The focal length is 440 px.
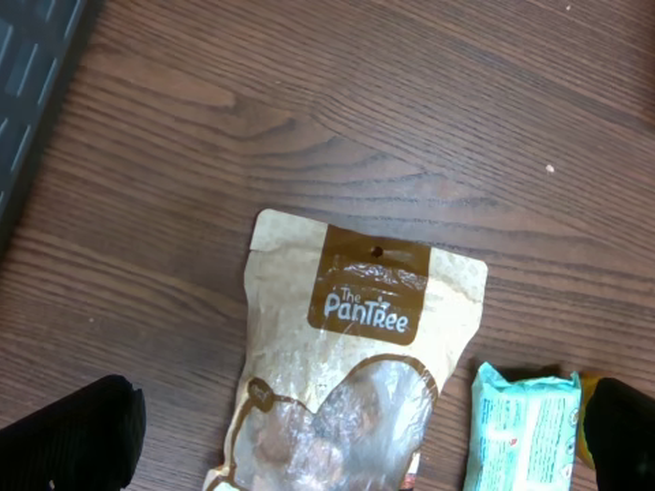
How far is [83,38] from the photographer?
27.3 centimetres

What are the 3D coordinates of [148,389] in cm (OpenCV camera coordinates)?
(-11.6, 9.3, 29.3)

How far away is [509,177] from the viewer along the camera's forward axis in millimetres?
301

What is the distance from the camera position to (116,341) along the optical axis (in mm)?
289

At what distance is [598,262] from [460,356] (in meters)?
0.122

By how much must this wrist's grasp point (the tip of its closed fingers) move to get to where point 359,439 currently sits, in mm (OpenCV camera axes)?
(16, 88, 181)

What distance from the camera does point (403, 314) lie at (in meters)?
0.273

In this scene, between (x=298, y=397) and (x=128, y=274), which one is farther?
(x=128, y=274)

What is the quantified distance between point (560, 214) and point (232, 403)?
26.1cm

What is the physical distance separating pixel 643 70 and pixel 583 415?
249 millimetres

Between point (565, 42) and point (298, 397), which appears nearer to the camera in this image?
point (298, 397)

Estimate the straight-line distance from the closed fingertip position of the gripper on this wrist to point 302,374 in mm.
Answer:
175

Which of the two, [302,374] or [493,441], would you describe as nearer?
[302,374]

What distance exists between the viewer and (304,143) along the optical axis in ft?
0.949

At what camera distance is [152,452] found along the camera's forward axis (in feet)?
0.971

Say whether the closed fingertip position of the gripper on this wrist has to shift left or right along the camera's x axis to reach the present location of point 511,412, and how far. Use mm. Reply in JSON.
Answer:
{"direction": "right", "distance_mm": 116}

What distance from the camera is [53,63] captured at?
0.242 meters

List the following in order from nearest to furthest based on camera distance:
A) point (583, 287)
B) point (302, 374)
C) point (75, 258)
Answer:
1. point (302, 374)
2. point (75, 258)
3. point (583, 287)

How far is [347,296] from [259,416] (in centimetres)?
9.0

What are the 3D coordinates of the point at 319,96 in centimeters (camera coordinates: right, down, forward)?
(-0.5, -9.7, 28.8)

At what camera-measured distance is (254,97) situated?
0.285 metres

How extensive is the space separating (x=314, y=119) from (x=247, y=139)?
4.5 cm

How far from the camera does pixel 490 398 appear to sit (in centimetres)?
28.4

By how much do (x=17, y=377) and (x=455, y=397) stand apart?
0.287m

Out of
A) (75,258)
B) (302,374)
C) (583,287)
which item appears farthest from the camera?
(583,287)

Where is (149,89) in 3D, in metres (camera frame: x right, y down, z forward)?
(-0.110, -0.097, 0.281)

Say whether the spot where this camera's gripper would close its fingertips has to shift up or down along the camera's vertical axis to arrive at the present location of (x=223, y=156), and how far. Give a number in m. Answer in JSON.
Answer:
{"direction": "up", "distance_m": 0.091}
